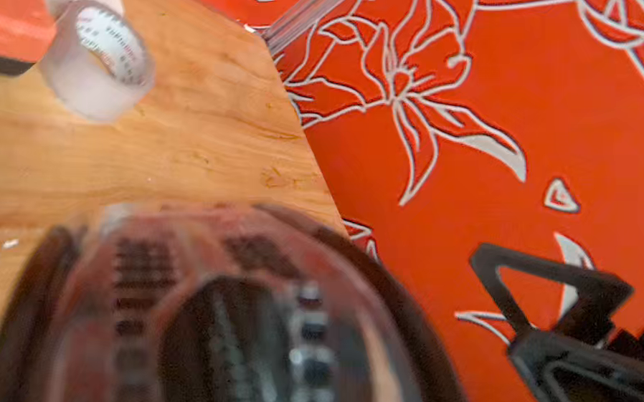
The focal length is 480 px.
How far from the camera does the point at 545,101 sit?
2.400 ft

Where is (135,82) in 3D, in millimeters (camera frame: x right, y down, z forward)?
(-171, -102, 410)

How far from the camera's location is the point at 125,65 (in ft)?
1.369

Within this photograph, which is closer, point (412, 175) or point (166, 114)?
point (166, 114)

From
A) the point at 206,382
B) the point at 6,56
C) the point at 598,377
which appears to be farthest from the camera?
the point at 6,56

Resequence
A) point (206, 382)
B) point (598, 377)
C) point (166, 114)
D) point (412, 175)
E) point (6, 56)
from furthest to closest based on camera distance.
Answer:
point (412, 175) > point (166, 114) > point (6, 56) > point (598, 377) > point (206, 382)

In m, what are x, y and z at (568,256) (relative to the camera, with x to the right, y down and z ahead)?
(0.299, 0.059, 0.719)

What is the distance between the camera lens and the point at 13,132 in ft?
0.996

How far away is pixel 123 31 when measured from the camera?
0.404 m

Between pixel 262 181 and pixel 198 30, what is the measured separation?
21.9 cm

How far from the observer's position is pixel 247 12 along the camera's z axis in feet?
2.645

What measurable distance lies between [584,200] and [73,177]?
632 millimetres

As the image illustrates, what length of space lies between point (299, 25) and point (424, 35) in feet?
0.724

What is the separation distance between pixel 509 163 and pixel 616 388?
1.797 feet

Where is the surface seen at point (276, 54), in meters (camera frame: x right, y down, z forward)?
(-0.091, -0.266, 0.914)

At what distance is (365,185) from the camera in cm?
83.7

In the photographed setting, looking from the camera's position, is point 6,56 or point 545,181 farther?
point 545,181

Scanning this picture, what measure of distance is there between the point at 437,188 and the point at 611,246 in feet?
0.686

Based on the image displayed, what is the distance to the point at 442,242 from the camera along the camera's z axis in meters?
0.787

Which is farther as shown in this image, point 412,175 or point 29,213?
point 412,175

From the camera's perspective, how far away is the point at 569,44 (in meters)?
0.720

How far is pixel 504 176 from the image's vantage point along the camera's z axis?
75.1cm

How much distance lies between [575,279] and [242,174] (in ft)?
1.124
